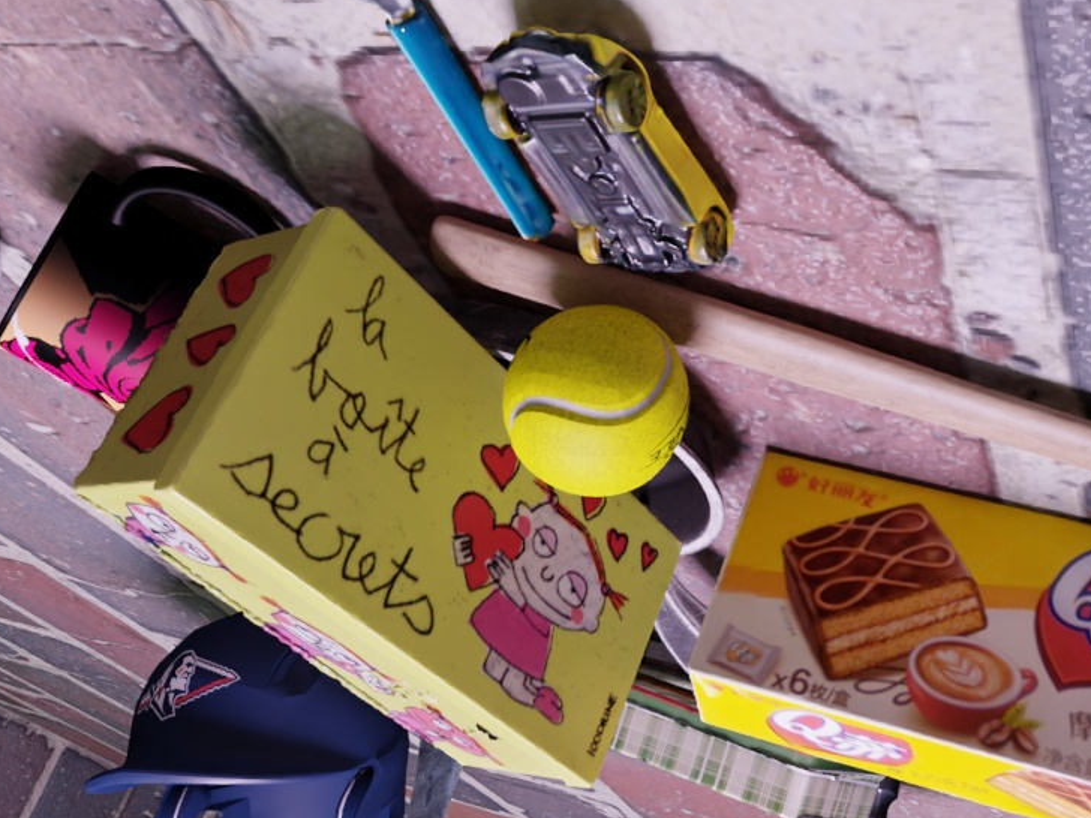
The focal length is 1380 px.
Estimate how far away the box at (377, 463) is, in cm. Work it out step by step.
Opposite edges: (169, 332), (638, 663)
Physical span ~ 22.0 cm
Span in pixels = sqrt((638 - 169)**2 + (663 - 332)**2) = 574 px
Depth = focal length * physical span / span in pixels = 1380 * 22.0 / 574 = 52.9 cm
